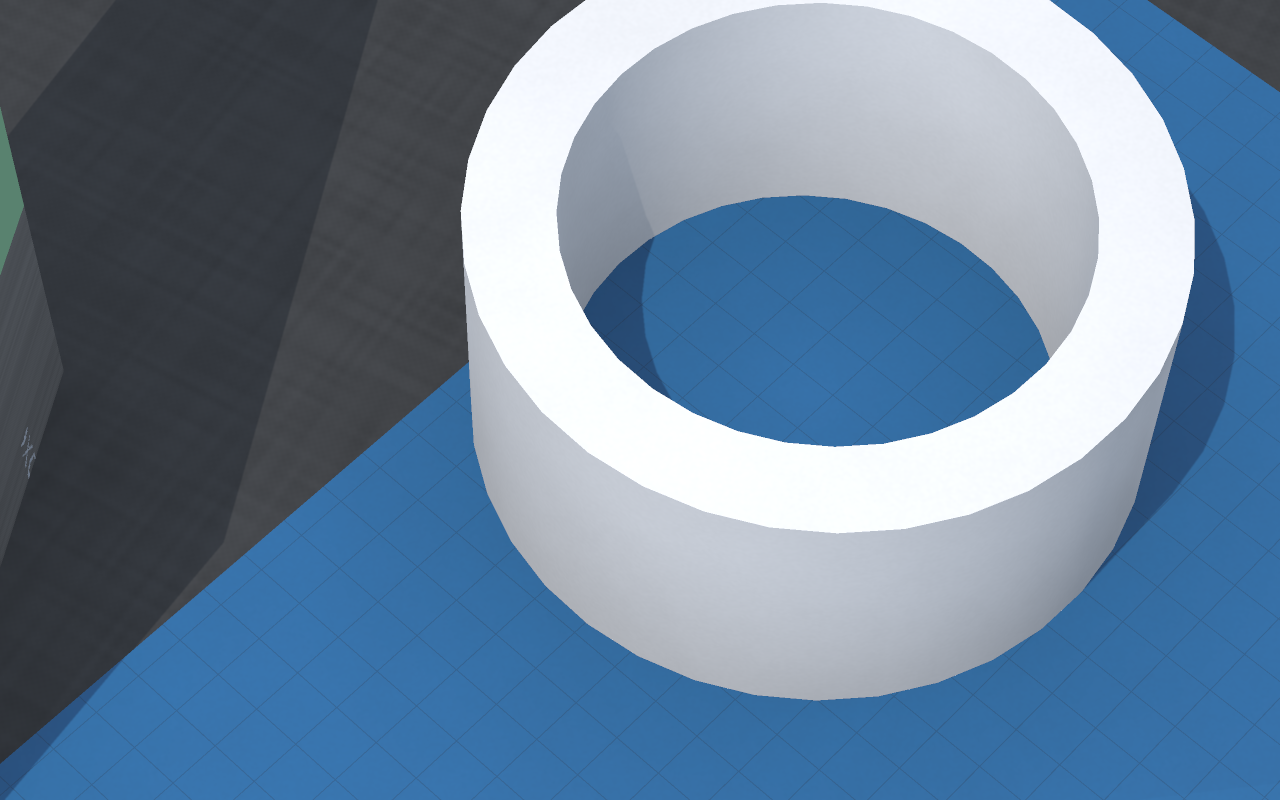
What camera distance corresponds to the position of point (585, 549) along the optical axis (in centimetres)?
47.6

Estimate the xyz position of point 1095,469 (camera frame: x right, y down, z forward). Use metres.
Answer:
(0.062, 0.009, 0.462)

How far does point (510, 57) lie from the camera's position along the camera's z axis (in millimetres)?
550

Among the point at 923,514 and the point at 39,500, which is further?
the point at 39,500

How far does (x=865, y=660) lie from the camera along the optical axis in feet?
1.57

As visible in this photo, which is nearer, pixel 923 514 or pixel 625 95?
pixel 923 514

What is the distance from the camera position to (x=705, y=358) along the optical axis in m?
0.52

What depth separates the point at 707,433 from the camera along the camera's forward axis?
17.90 inches

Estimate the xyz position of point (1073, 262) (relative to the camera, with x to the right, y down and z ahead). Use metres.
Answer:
(0.063, -0.020, 0.496)

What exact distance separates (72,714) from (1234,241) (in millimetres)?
194

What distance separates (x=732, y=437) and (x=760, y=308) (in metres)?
0.07

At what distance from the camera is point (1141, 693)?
489 mm

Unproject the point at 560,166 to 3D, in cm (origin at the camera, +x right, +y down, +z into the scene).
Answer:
(-1.1, -3.3, 47.8)

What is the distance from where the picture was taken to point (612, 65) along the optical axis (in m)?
0.49

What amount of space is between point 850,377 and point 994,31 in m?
0.06

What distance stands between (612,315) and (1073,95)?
0.268ft

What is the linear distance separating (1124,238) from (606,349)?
75mm

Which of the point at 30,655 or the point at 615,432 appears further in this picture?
the point at 30,655

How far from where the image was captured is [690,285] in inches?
20.69

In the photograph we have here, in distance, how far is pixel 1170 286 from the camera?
0.47 metres

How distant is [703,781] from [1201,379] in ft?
0.34
